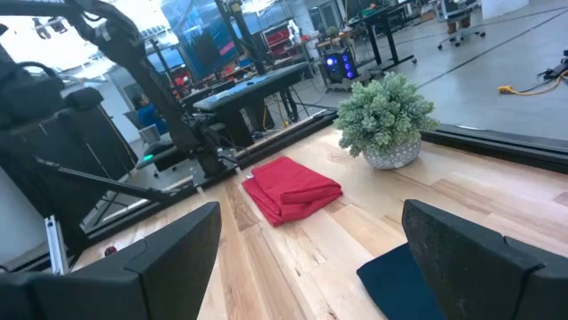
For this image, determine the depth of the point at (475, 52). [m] ~3.72 m
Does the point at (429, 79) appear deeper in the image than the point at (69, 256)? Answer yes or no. yes
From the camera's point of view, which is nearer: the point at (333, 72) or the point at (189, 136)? the point at (189, 136)
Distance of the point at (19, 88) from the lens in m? ~0.36 m
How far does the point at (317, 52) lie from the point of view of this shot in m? ~4.37 m
